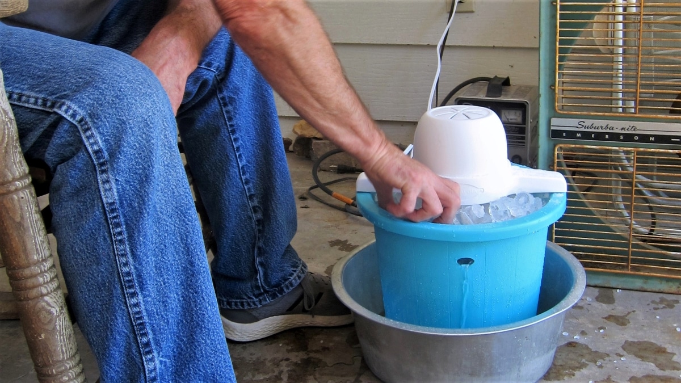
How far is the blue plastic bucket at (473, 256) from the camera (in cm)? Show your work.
Edges: (356, 203), (566, 204)
Physical span ≈ 31.6 cm
Apparent span = √((566 - 356)² + (204 - 203)²) = 210 px
Focal length ≈ 640 px
Distance from the camera = focal length × physical span / apparent span = 640 × 31.6 / 210 = 96.3 cm
